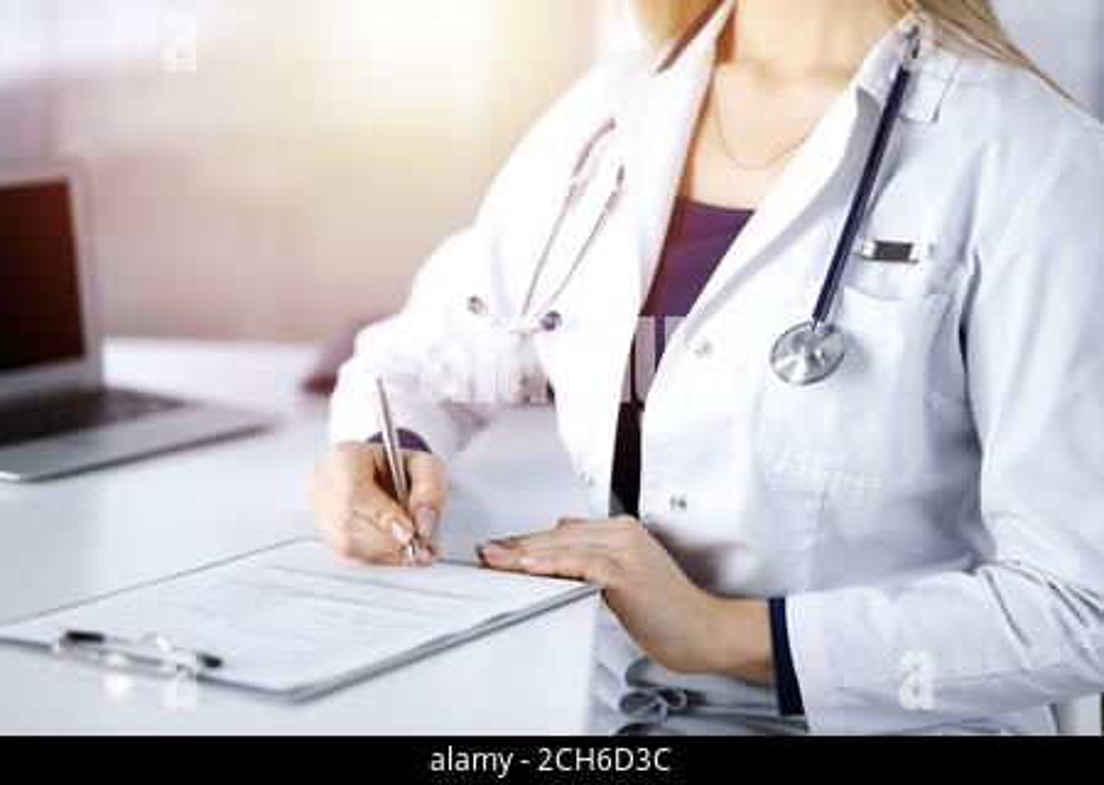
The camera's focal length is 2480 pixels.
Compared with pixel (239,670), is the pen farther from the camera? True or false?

True

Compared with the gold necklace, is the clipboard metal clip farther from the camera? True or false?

False

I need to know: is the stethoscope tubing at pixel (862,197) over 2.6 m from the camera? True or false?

False

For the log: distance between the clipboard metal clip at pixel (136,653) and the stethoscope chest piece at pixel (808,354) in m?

The distance is about 0.47 m.

